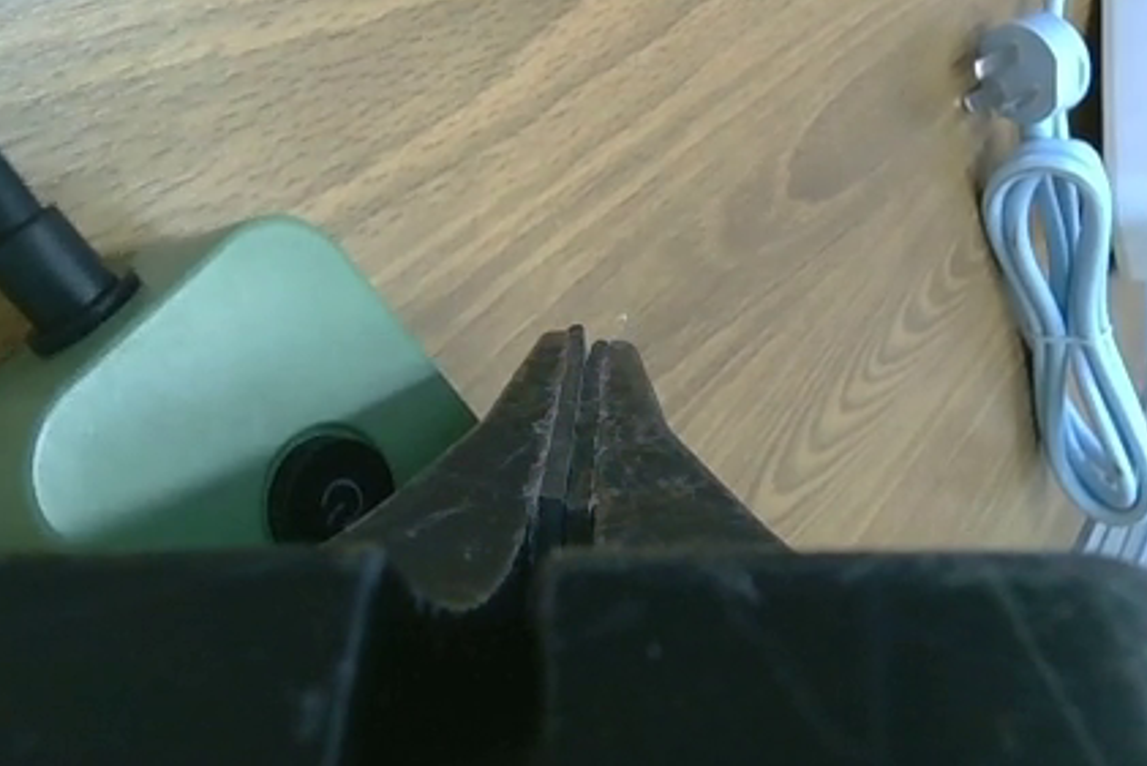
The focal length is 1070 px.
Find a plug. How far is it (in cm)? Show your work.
Location: (1036, 69)
Edge pixels: (1017, 125), (1049, 15)
Span in pixels = √((1049 − 1017)² + (125 − 15)²) = 115 px
Actual span ≈ 3.8 cm
Distance = focal length × actual span ÷ span in pixels = 1070 × 3.8 ÷ 115 = 35.4 cm
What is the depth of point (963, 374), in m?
0.380
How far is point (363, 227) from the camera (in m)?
0.167
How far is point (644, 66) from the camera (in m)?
0.223
